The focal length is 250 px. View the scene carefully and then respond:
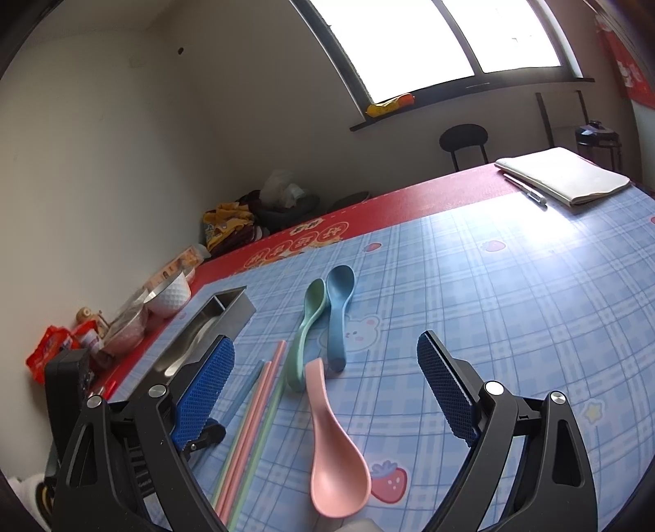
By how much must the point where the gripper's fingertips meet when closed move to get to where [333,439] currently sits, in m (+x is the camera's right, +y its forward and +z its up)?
(0.005, 0.008, -0.071)

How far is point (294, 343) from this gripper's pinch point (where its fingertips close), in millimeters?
111

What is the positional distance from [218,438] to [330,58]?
142.1 cm

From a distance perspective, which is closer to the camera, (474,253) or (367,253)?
(474,253)

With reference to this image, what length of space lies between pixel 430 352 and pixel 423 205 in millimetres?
374

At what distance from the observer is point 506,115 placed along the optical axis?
31.39 inches

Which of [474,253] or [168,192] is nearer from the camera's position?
[474,253]

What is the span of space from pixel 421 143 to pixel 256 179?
0.938m

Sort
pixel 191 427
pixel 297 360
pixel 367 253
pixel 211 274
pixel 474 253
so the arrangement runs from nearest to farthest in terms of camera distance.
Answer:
pixel 191 427 < pixel 297 360 < pixel 474 253 < pixel 367 253 < pixel 211 274

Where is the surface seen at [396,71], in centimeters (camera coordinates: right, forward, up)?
(38.0, 96.9, 104.8)

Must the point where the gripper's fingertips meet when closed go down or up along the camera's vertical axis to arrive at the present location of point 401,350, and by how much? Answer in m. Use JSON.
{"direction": "down", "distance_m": 0.027}

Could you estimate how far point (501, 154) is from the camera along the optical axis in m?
0.916

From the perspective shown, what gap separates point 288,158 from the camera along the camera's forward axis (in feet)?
4.208

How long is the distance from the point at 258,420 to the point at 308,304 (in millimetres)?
147

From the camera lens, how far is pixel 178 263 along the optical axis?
0.860 metres

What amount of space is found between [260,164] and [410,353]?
1409 mm

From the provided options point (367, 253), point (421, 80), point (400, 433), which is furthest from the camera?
point (421, 80)

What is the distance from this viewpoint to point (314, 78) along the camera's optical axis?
3.288ft

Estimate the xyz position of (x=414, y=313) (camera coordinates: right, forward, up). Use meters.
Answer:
(0.083, 0.219, -0.038)

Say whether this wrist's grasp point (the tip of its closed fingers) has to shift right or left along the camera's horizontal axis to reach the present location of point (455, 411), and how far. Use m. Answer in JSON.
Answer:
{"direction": "right", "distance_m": 0.044}

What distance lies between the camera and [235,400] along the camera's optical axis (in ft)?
0.735

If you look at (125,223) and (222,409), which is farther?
(125,223)

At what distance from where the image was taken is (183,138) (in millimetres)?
1089

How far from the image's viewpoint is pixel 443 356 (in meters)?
0.085

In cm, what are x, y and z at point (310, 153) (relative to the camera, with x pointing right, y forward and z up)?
(-6.7, 123.4, 62.8)

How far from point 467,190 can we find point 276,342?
1.304 feet

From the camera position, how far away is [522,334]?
0.138m
